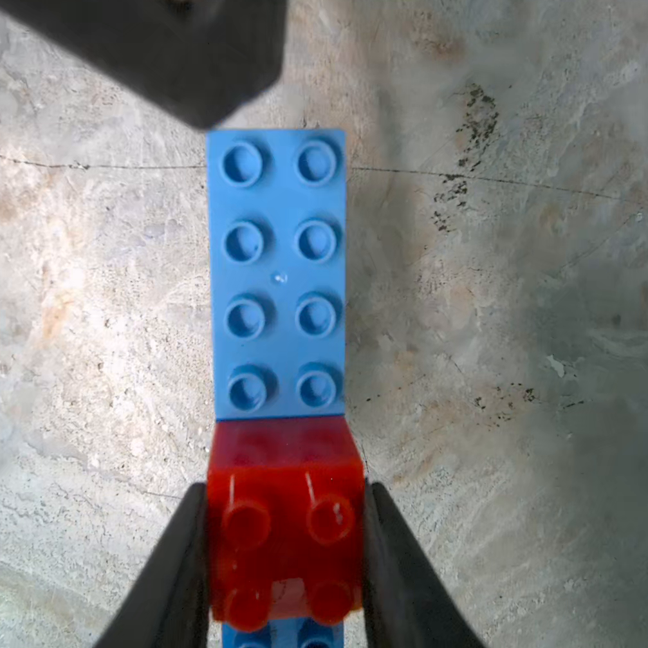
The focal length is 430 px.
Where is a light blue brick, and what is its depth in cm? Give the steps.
Location: (273, 172)
Opposite edges: (211, 275), (344, 273)
Size in pixels = sqrt((344 - 211)^2 + (275 - 273)^2) = 133 px
Actual size: about 3.0 cm
Depth = focal length * actual size / size in pixels = 430 * 3.0 / 133 = 9.7 cm
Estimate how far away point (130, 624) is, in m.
0.06
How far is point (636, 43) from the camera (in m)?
0.18
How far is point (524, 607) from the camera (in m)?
0.20
